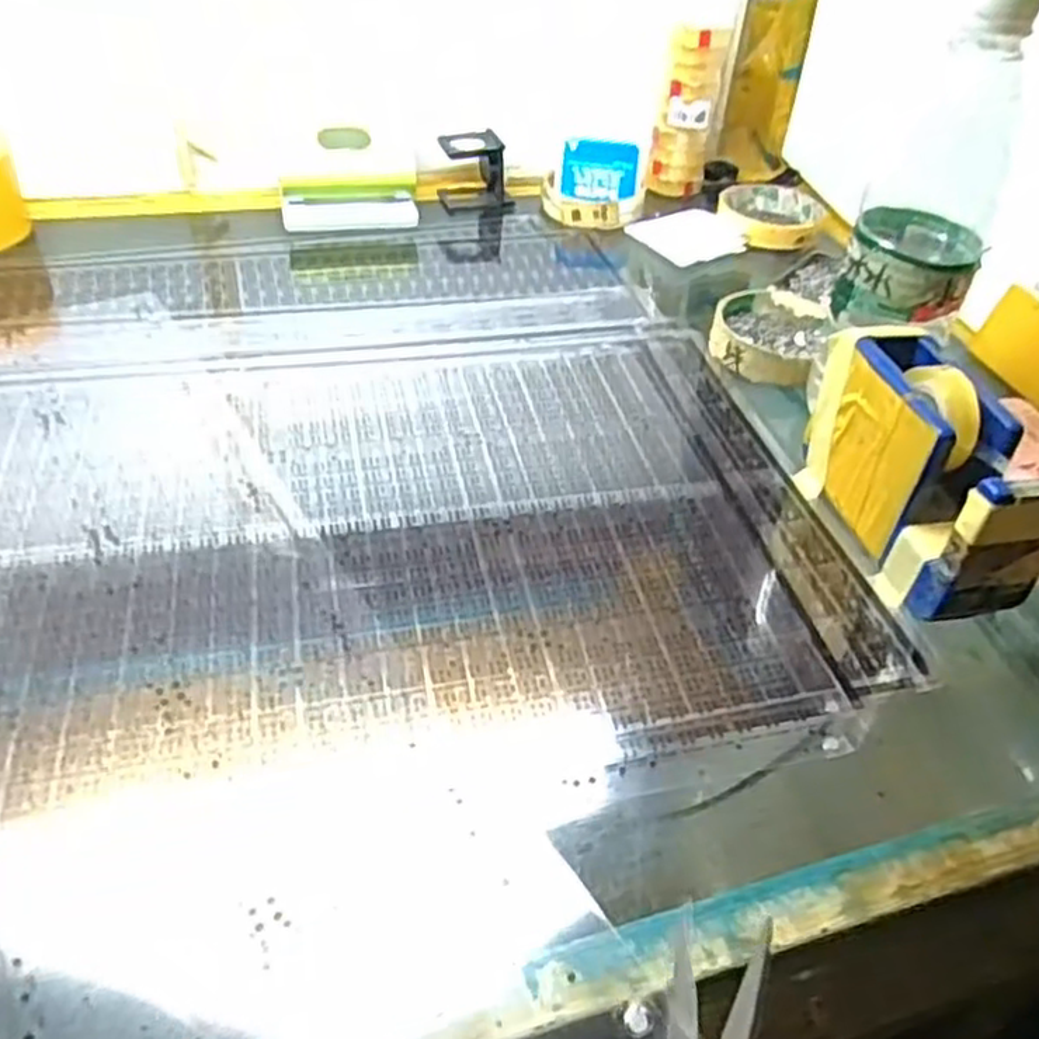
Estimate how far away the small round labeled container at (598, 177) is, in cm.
70.3
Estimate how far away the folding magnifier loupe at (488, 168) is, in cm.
71.4
